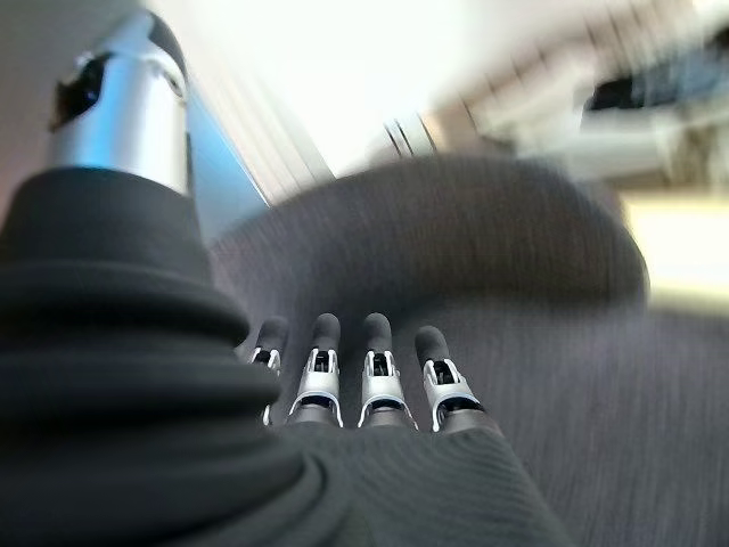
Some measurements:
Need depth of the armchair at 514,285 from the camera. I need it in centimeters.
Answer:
63.7 cm
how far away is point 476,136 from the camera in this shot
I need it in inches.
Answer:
79.9 in
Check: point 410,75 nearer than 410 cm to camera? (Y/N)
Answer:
Y
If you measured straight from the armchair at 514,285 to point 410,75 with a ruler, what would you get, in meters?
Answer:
1.585 m
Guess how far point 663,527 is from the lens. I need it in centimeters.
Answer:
26.8 cm
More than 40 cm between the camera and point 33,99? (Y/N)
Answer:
Y
